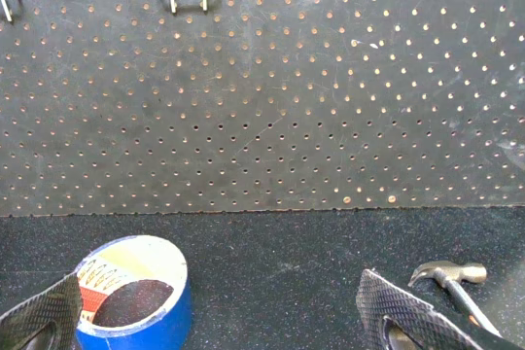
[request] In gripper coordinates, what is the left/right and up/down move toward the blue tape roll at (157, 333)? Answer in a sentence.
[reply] The in-plane displacement from the gripper axis to the blue tape roll at (157, 333) amounts to 41 mm to the left and 111 mm down.
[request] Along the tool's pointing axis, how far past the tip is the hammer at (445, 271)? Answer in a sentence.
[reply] The forward distance from the fingertips along the approach axis to the hammer at (445, 271) is 125 mm.
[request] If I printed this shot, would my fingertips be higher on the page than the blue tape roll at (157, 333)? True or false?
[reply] True.
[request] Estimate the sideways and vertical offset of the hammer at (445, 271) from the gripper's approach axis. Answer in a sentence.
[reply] Aligning the claw with the hammer at (445, 271) in gripper coordinates takes 186 mm to the right and 120 mm down.
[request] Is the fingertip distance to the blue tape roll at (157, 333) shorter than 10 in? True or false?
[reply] true
